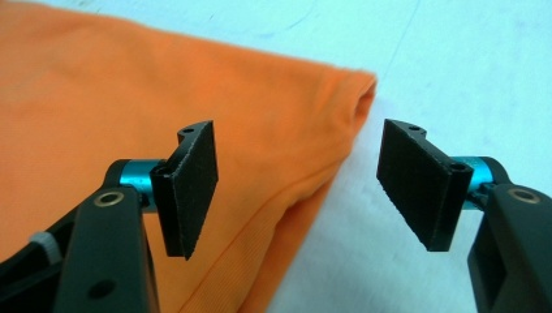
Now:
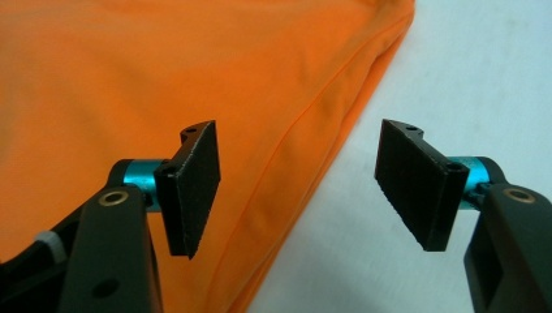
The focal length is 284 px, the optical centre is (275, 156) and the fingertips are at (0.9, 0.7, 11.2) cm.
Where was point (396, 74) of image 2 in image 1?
[396, 87]
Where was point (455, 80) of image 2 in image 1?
[460, 89]
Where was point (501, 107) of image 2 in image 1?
[513, 116]
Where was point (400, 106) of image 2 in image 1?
[402, 119]
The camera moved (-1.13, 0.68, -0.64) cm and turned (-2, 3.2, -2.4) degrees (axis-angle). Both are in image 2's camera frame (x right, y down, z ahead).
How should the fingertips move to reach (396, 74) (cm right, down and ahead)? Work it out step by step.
In image 1: (396, 87)
Lens distortion: small
With the camera's turn undone = (396, 87) rotated by (2, -3.2, 2.4) degrees = (382, 83)
Parallax in x = 382 - 396 = -14 px
Pixels from centre = 382 - 275 = 107 px
Depth = (focal length * move right - pixels from centre * move ahead) / parallax = (284 * (-1.13) - 107 * (-0.64)) / (-14) = (-320.92 - (-68.48)) / (-14) = -252.44 / (-14) = 18.0 cm
Right of the camera = (x - centre x) * depth / focal length = (396 - 275) * 18.0 / 284 = 7.7 cm
Down from the camera = (y - centre y) * depth / focal length = (74 - 156) * 18.0 / 284 = -5.2 cm
From the fingertips = (right, down, depth) - fingertips = (7.7, -5.2, 18.0) - (0.9, 0.7, 11.2) = (6.8, -5.9, 6.8) cm
If I closed now, would that point be between the fingertips? no
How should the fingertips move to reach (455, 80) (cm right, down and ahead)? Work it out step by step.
In image 1: (460, 89)
Lens distortion: small
With the camera's turn undone = (460, 89) rotated by (2, -3.2, 2.4) degrees = (442, 88)
Parallax in x = 442 - 455 = -13 px
Pixels from centre = 442 - 275 = 167 px
Depth = (focal length * move right - pixels from centre * move ahead) / parallax = (284 * (-1.13) - 167 * (-0.64)) / (-13) = (-320.92 - (-106.88)) / (-13) = -214.04 / (-13) = 16.5 cm
Right of the camera = (x - centre x) * depth / focal length = (455 - 275) * 16.5 / 284 = 10.5 cm
Down from the camera = (y - centre y) * depth / focal length = (80 - 156) * 16.5 / 284 = -4.4 cm
From the fingertips = (right, down, depth) - fingertips = (10.5, -4.4, 16.5) - (0.9, 0.7, 11.2) = (9.6, -5.1, 5.3) cm
If I closed now, would that point be between the fingertips? no
